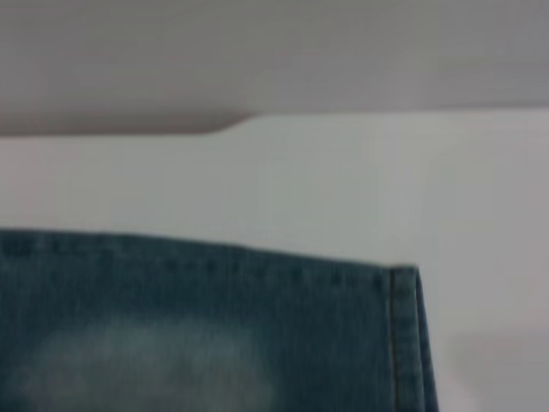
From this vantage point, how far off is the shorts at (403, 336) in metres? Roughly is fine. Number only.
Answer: 0.33
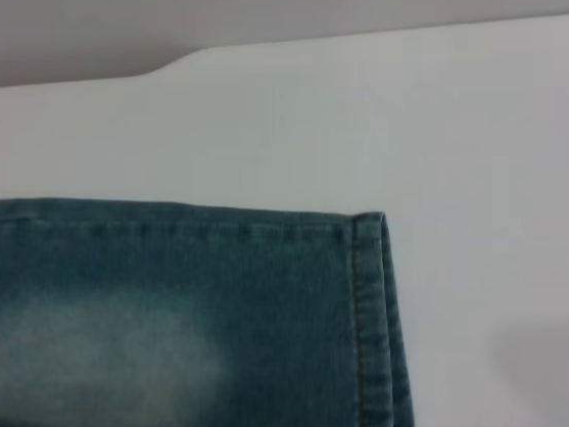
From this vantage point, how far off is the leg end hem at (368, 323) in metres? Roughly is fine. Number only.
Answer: 0.33
